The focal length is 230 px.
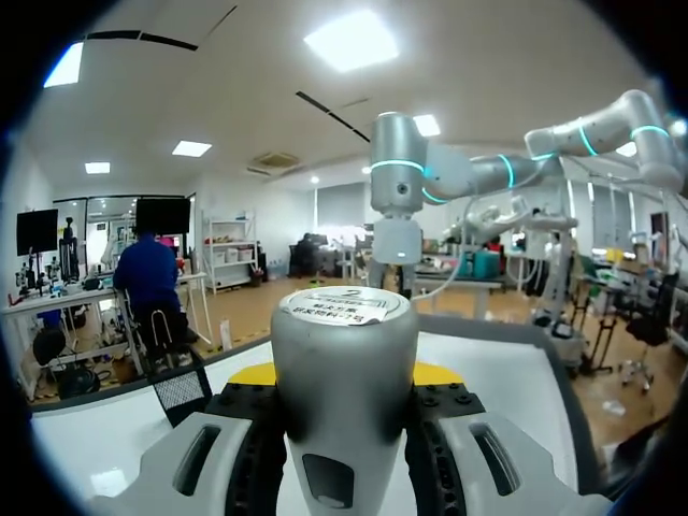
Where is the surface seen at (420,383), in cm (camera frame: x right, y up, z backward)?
(3.1, -5.1, -8.6)

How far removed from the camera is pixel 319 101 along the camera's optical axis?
2134 mm

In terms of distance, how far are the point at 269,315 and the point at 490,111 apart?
13.082 feet

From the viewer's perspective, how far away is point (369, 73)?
162.9 centimetres

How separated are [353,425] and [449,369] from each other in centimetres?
36.5

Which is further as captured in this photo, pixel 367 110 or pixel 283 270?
pixel 283 270

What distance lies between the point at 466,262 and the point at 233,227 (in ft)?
15.414

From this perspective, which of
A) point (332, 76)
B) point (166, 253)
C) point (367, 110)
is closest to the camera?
point (166, 253)

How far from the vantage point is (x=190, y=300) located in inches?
76.99

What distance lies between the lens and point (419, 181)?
1.194ft

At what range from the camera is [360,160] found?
408.9 cm

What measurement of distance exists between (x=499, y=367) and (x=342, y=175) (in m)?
5.261

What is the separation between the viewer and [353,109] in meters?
2.340

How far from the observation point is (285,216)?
5454mm

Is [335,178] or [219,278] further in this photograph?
[335,178]

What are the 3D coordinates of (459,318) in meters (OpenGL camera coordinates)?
(0.324, -0.155, -0.605)

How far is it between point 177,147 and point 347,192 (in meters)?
4.070

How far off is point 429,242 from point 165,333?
4.924 metres

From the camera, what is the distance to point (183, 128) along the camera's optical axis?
205.0 cm

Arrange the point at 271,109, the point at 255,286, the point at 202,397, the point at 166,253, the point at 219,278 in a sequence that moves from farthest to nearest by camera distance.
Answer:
the point at 255,286 → the point at 219,278 → the point at 271,109 → the point at 166,253 → the point at 202,397

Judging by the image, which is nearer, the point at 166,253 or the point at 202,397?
the point at 202,397

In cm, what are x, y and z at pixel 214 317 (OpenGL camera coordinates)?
(-183.8, -70.1, -265.4)

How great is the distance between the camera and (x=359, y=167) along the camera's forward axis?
444.4 cm
